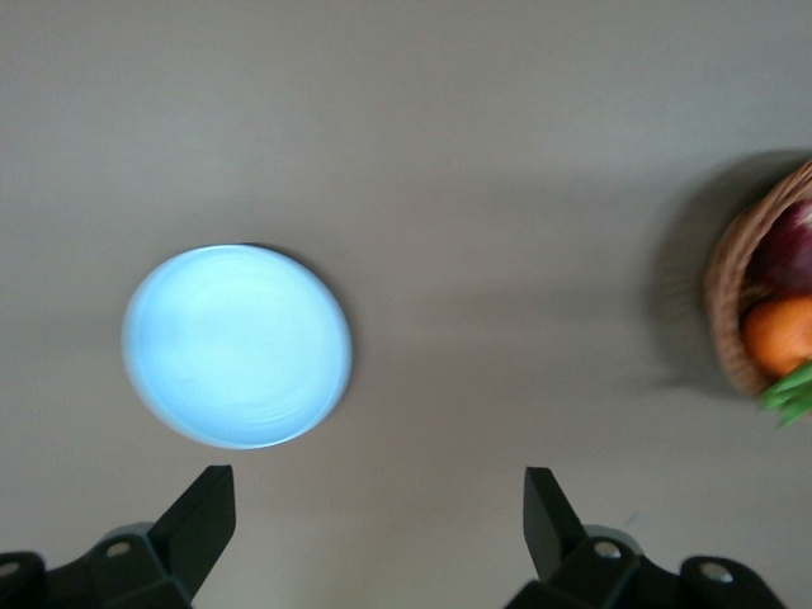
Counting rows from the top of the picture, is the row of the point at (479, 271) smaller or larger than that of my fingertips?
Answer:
Smaller
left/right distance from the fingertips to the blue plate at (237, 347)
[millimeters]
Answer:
154 mm left
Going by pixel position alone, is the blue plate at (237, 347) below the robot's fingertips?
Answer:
No
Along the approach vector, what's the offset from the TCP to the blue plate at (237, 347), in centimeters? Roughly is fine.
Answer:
Approx. 30 cm
